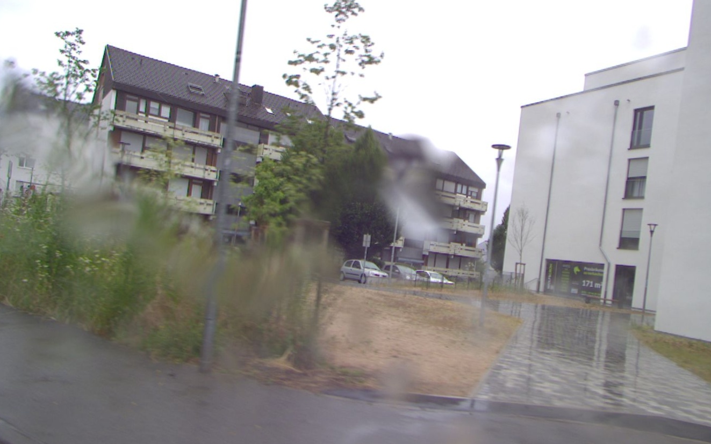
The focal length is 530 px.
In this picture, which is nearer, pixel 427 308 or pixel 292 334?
pixel 292 334

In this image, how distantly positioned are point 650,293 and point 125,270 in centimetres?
3016

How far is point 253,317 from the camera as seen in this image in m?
6.53

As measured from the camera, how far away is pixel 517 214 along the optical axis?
3919 centimetres

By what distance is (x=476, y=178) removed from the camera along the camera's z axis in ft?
211

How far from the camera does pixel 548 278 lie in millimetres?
35982

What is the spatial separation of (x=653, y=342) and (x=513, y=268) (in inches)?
896

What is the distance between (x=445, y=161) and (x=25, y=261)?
59.1 meters

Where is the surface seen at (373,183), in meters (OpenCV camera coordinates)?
(1.57, -3.08, 44.69)

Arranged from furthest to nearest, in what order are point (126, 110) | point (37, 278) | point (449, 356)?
point (126, 110) > point (449, 356) > point (37, 278)

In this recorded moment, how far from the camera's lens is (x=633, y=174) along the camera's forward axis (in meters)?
31.5

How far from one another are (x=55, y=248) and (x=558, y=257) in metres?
33.2

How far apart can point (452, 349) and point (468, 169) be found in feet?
192

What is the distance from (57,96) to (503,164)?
35.3 feet

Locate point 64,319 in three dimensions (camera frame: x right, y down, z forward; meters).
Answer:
(-3.64, 1.18, 6.72)

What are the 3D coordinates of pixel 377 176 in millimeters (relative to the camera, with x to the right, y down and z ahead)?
(1931, -3605, 44946)

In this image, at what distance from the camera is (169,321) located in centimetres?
585

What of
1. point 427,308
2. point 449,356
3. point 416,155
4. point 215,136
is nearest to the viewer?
point 449,356

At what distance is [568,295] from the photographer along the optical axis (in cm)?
3437

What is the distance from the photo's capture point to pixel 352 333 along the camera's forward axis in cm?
969

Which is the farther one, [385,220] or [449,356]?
[385,220]

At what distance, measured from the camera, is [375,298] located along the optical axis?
18.9 meters

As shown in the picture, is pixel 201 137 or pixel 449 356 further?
pixel 201 137
